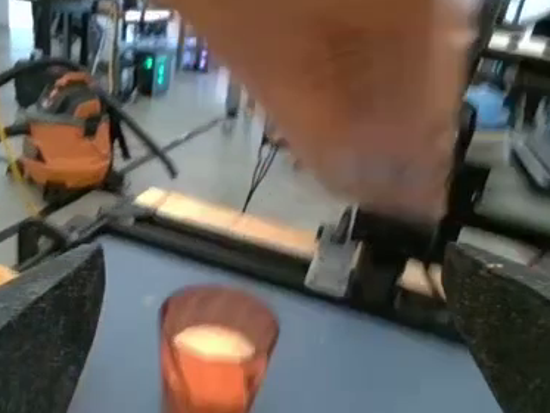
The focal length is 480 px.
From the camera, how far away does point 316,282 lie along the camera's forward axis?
23.48 inches

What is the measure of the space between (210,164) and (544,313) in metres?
3.006

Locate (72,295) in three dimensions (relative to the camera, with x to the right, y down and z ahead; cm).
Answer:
(-3.7, 1.7, 8.6)

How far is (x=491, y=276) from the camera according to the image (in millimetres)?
96

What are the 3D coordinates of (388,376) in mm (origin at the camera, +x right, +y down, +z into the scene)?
(113, 171, 495)

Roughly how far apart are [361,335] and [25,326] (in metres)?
0.511

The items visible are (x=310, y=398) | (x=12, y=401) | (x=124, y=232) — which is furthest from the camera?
(x=124, y=232)

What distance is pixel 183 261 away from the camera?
620mm

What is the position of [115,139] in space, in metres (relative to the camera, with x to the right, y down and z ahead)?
(-0.887, -0.373, 2.579)

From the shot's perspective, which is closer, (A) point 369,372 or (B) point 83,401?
(B) point 83,401

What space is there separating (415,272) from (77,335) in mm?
612

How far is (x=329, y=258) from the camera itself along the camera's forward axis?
0.645 m

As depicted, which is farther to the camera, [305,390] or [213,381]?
[305,390]

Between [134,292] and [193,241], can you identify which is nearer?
[134,292]

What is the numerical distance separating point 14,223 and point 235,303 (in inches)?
80.29

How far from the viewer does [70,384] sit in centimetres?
8.7

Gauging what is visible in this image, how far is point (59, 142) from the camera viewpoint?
2.330 meters

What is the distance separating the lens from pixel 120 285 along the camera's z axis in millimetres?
547

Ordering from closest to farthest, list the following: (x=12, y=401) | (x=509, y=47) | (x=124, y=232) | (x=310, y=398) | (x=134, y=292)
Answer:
(x=12, y=401), (x=509, y=47), (x=310, y=398), (x=134, y=292), (x=124, y=232)

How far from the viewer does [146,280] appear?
1.848ft

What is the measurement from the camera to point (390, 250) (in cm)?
58.1

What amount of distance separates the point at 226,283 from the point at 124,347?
0.540 ft

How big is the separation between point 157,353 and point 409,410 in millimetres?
242
